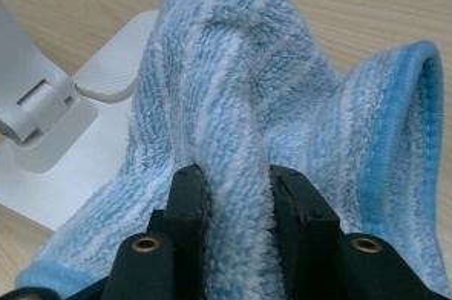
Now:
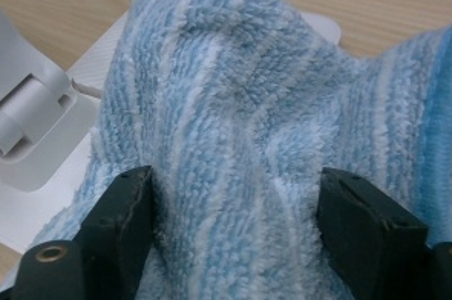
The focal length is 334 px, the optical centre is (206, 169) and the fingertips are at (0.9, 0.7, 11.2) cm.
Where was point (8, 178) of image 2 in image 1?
[22, 162]
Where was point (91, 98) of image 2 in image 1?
[90, 100]
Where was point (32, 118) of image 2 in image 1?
[44, 114]
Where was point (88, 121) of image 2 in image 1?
[88, 118]
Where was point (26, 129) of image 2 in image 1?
[39, 122]
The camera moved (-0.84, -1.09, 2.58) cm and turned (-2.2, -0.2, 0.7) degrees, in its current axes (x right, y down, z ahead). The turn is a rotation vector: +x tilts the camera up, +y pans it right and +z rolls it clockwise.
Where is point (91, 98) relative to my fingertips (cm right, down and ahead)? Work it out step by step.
Same point in image 1: (90, 100)
Lens distortion: small
Without the rotation = (90, 100) rotated by (2.2, 0.2, -0.7) degrees = (89, 88)
Shift in y = 88 - 98 = -10 px
Pixels from centre = 88 - 169 = -81 px
Depth = (focal length * move down - pixels from centre * move ahead) / shift = (334 * (-1.09) - (-81) * 2.58) / (-10) = (-364.06 - (-208.98)) / (-10) = -155.08 / (-10) = 15.5 cm
Right of the camera = (x - centre x) * depth / focal length = (91 - 206) * 15.5 / 334 = -5.3 cm
Down from the camera = (y - centre y) * depth / focal length = (98 - 169) * 15.5 / 334 = -3.3 cm
From the fingertips = (right, down, depth) - fingertips = (-5.3, -3.3, 15.5) - (0.9, 0.7, 11.2) = (-6.2, -4.0, 4.3) cm
Between the fingers? no
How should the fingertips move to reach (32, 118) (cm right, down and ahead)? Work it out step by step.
Same point in image 1: (44, 114)
Lens distortion: small
Without the rotation = (44, 114) rotated by (2.2, 0.2, -0.7) degrees = (44, 103)
Shift in y = 103 - 118 = -15 px
Pixels from centre = 103 - 169 = -66 px
Depth = (focal length * move down - pixels from centre * move ahead) / shift = (334 * (-1.09) - (-66) * 2.58) / (-15) = (-364.06 - (-170.28)) / (-15) = -193.78 / (-15) = 12.9 cm
Right of the camera = (x - centre x) * depth / focal length = (32 - 206) * 12.9 / 334 = -6.7 cm
Down from the camera = (y - centre y) * depth / focal length = (118 - 169) * 12.9 / 334 = -2.0 cm
From the fingertips = (right, down, depth) - fingertips = (-6.7, -2.0, 12.9) - (0.9, 0.7, 11.2) = (-7.6, -2.7, 1.7) cm
Between the fingers? no
